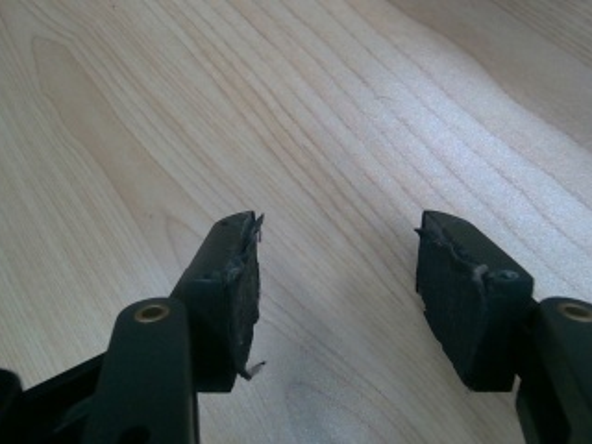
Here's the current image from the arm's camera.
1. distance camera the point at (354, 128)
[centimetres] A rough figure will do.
13 cm
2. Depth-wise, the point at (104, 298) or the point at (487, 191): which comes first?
The point at (487, 191)
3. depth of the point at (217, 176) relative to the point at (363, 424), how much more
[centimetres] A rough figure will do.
3 cm
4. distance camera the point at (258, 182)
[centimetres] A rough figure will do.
14 cm
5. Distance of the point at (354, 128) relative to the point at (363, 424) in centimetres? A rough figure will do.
9 cm
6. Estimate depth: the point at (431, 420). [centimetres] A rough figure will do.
11 cm
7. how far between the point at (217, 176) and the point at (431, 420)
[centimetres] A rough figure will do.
11 cm
